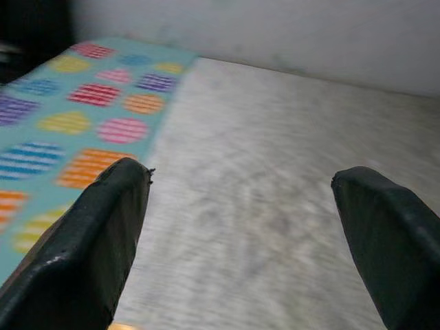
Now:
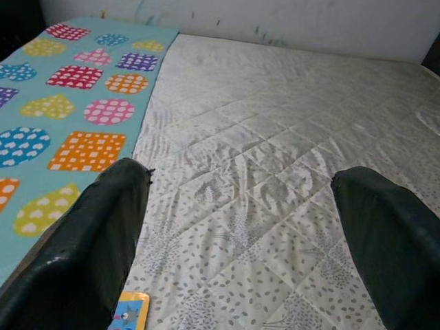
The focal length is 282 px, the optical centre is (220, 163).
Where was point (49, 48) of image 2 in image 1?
[73, 65]
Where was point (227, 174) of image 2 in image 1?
[230, 203]
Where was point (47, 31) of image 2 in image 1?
[73, 48]
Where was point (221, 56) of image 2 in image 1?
[237, 81]
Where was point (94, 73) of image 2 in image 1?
[112, 91]
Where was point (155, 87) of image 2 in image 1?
[169, 109]
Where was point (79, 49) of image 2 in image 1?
[101, 68]
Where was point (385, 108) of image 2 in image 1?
[402, 144]
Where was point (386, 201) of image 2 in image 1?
on the gripper
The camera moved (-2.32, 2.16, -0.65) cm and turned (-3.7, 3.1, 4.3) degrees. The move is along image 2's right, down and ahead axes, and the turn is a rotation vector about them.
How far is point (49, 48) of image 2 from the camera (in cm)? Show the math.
Match in image 1: (73, 65)
Lens distortion: small
Without the rotation = (73, 65) rotated by (3.7, -3.1, -4.3) degrees = (41, 53)
Shift in x = 41 - 49 = -8 px, too small to triangulate
Estimated depth ≈ 96.1 cm
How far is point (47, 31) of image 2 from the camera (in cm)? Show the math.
Match in image 1: (73, 48)
Lens distortion: small
Without the rotation = (73, 48) rotated by (3.7, -3.1, -4.3) degrees = (39, 35)
Shift in x = 39 - 47 = -8 px, too small to triangulate
Estimated depth ≈ 104.9 cm
